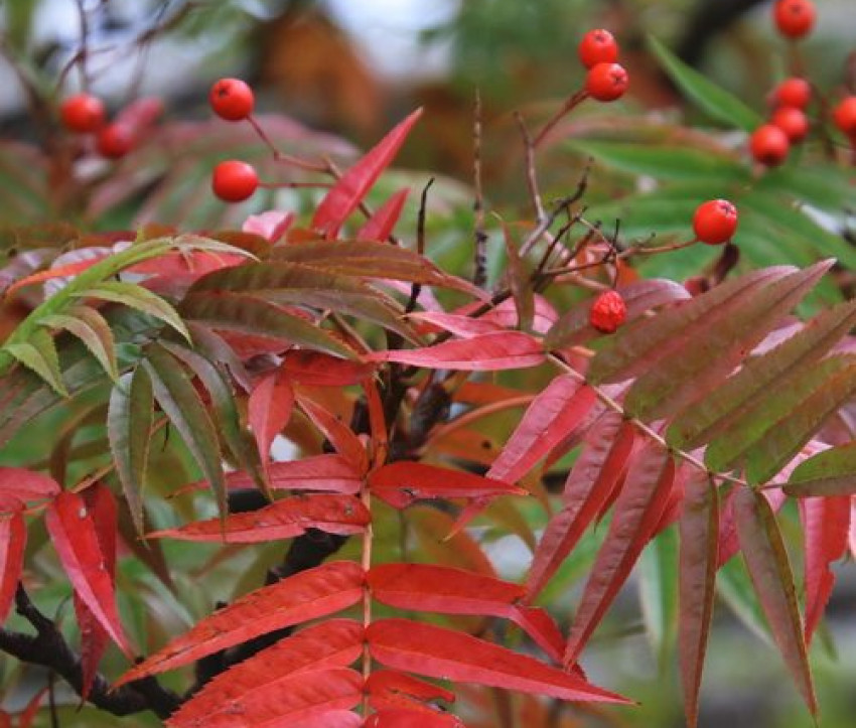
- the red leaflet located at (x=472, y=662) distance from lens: 48.9 cm
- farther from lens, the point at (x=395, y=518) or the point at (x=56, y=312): the point at (x=395, y=518)
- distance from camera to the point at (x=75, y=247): 58.1 cm
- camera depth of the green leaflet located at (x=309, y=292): 52.3 cm
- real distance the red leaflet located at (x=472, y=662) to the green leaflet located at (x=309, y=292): 9.2 cm
